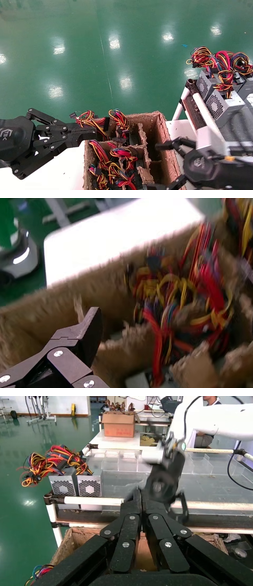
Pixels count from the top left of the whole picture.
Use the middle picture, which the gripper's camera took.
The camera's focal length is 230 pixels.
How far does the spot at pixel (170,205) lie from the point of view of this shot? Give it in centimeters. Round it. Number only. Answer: 87
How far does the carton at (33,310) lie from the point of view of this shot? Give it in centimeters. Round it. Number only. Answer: 33
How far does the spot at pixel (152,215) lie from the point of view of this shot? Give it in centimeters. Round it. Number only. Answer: 86
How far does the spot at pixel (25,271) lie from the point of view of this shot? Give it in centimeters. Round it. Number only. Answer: 186
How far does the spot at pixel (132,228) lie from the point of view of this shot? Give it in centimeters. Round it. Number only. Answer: 84
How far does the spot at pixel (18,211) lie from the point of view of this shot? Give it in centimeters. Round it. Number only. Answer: 277
